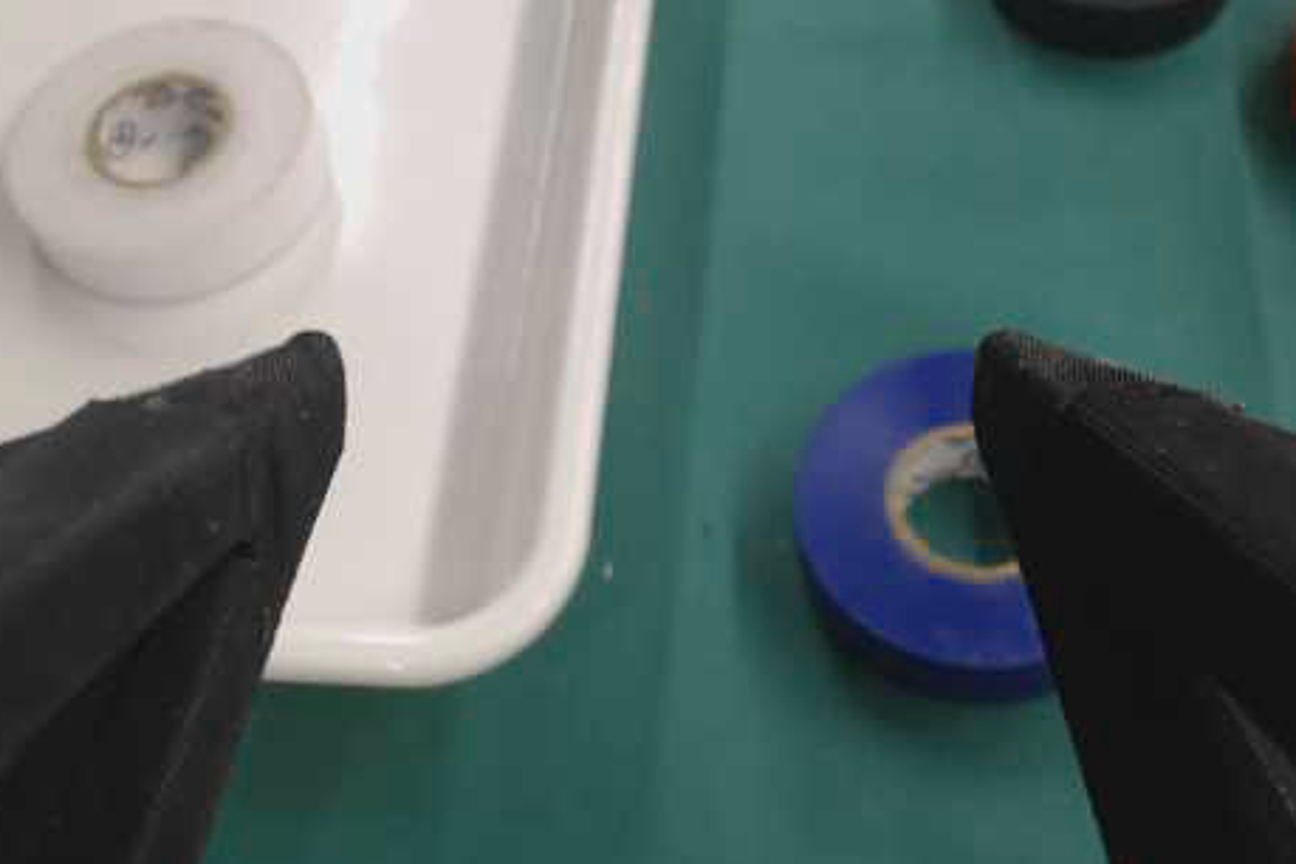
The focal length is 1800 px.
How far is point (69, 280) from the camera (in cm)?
44.9
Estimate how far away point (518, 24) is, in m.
0.487
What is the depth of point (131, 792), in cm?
12.7
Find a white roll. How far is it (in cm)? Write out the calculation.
Location: (165, 153)
Edges: (30, 231), (308, 92)
Size in pixels = √((308 − 30)² + (231 − 92)²) = 311 px
True size ≈ 7.5 cm
Depth = focal length × true size / size in pixels = 1800 × 7.5 / 311 = 43.4 cm
